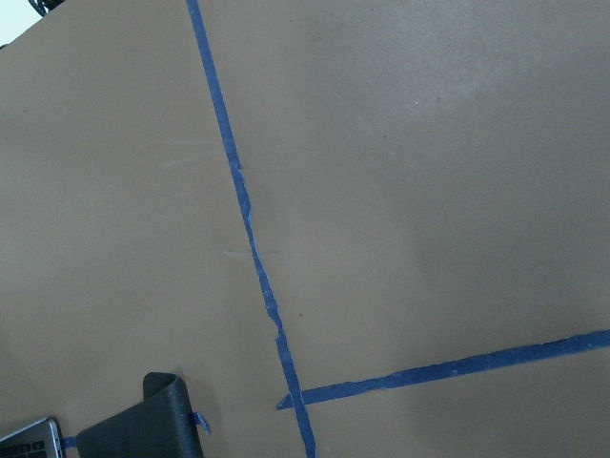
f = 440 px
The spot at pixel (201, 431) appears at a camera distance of 14 inches.
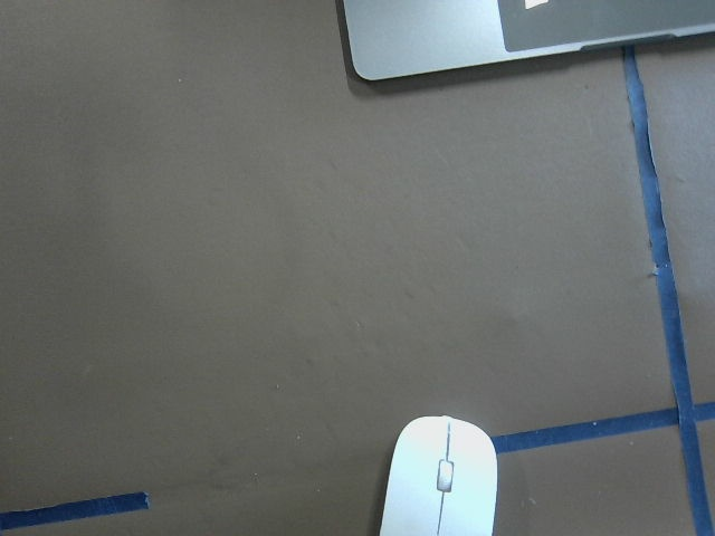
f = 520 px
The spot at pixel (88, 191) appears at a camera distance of 12 inches.
